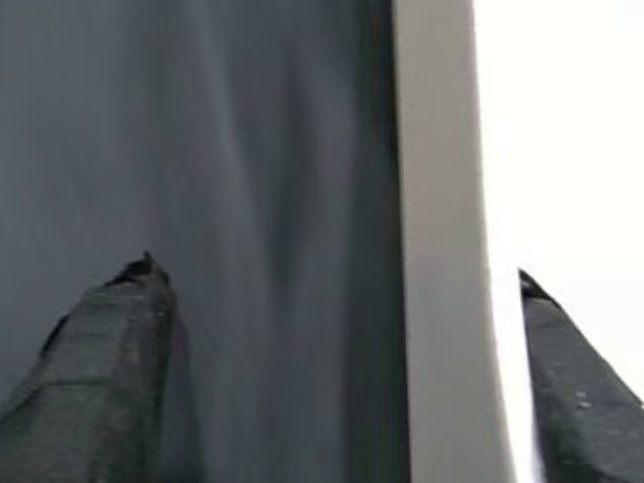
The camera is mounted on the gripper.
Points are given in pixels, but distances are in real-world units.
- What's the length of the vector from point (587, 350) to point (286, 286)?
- 6cm.
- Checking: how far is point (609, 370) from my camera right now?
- 8cm.
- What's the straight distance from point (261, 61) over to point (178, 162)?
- 3cm.
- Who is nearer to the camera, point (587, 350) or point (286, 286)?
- Point (587, 350).
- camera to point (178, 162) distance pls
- 13cm.
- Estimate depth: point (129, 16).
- 14cm.
